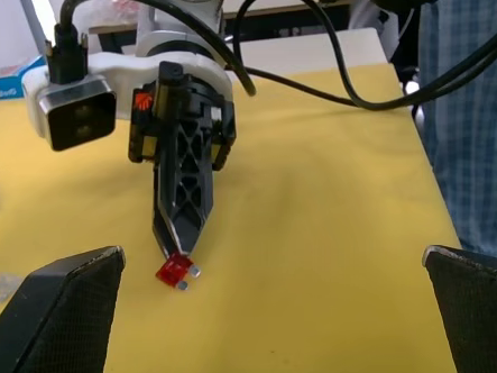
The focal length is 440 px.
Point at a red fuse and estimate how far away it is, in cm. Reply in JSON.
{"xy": [173, 272], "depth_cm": 23.2}
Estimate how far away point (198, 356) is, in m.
0.193
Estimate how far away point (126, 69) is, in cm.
25.5
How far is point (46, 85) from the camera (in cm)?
24.2
